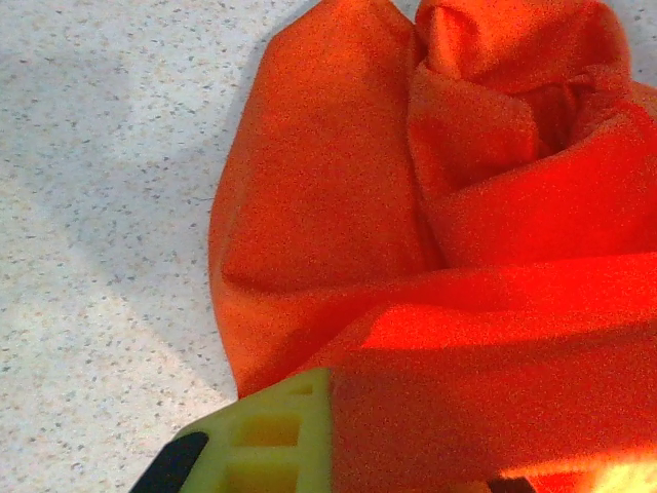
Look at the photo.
**So which is further, the surface at 629,231 or the surface at 558,295?**
surface at 629,231

**farther from camera: the surface at 62,354 than the surface at 270,355? True or false?**
true

**Please tell me whether the surface at 434,196 or the surface at 207,188 is farther from the camera.**
surface at 207,188

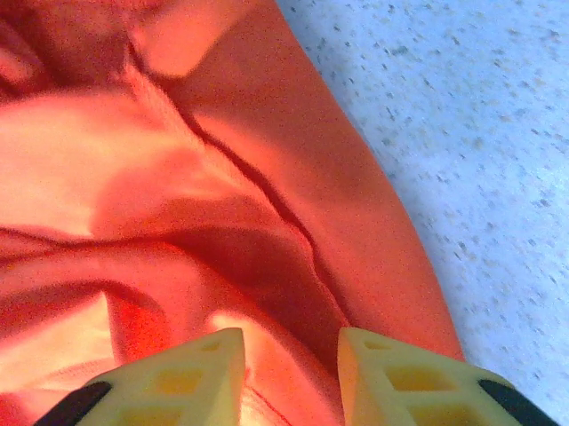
**So which is further, the surface at 380,234 or the surface at 166,49?**
surface at 380,234

**farther from camera: the surface at 164,64 than the surface at 300,142? True or false?**
false

**Please tell me whether the surface at 282,195 or the surface at 408,350 is farther from the camera.**
surface at 282,195

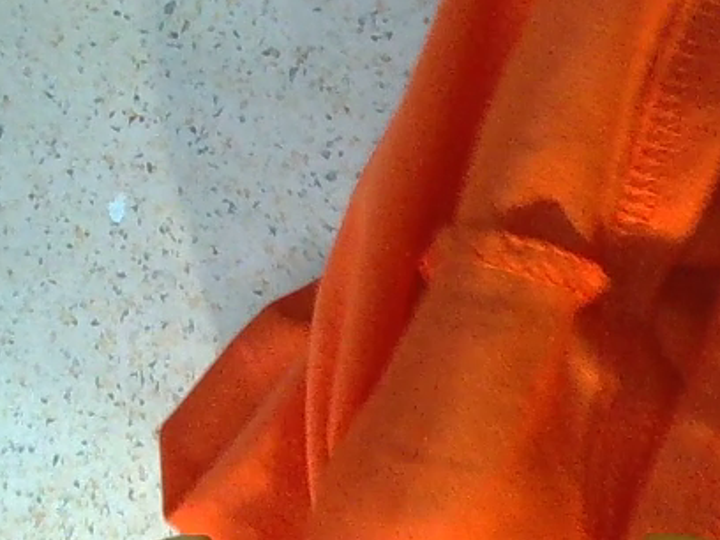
**So which is further, the surface at 43,470 or the surface at 708,80?**
surface at 43,470

**farther from camera: the surface at 216,375 than the surface at 170,126? True or false?**
false

**Please tell me whether the surface at 457,528 or the surface at 172,274 is farther from the camera.**
surface at 172,274

